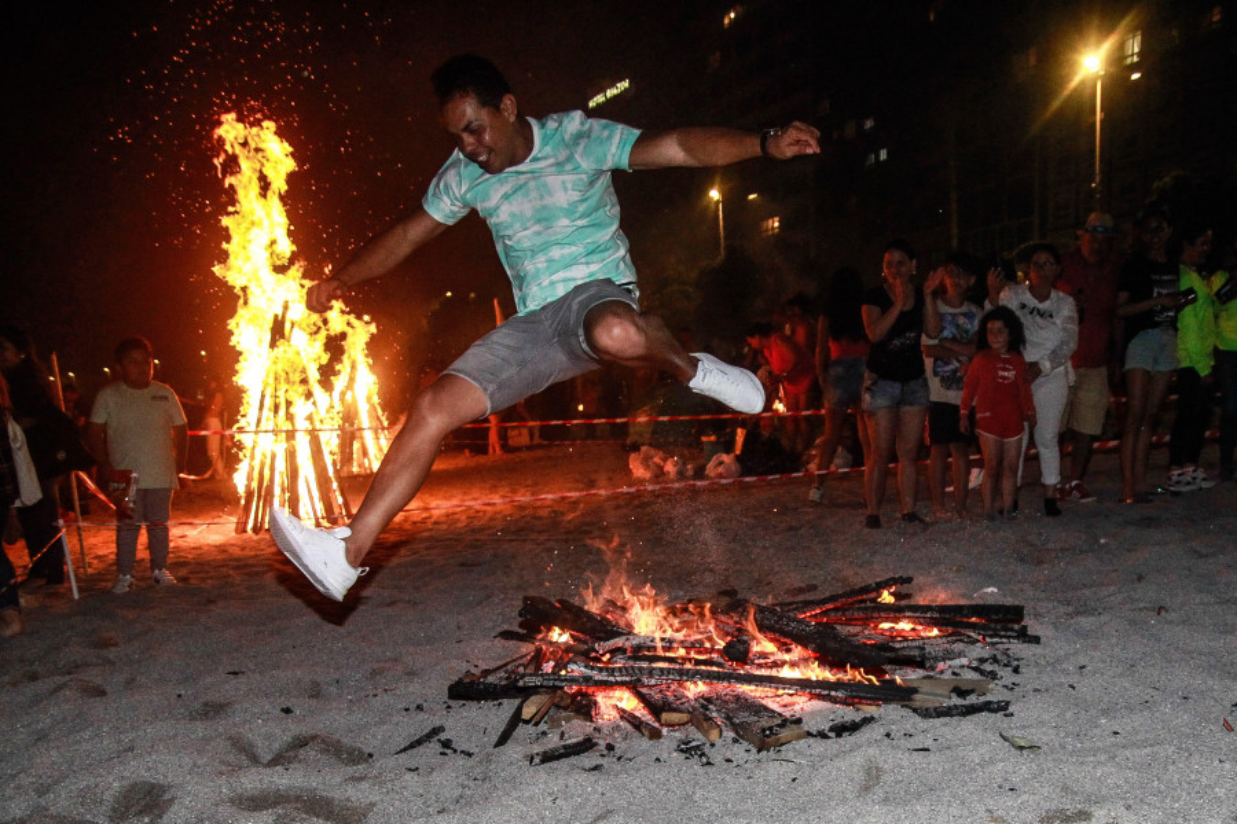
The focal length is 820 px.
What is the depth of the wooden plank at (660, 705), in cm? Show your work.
Edges: (633, 690), (689, 722)
Real size ≈ 25.3 cm
Apparent size = √((689 - 633)² + (722 - 690)²) = 64 px
Depth = focal length × real size / apparent size = 820 × 25.3 / 64 = 324.2 cm
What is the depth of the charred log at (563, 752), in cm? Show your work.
Edges: (529, 761), (597, 741)
Real size ≈ 25.6 cm
Apparent size = √((597 - 529)² + (761 - 741)²) = 71 px
Depth = focal length × real size / apparent size = 820 × 25.6 / 71 = 295.7 cm
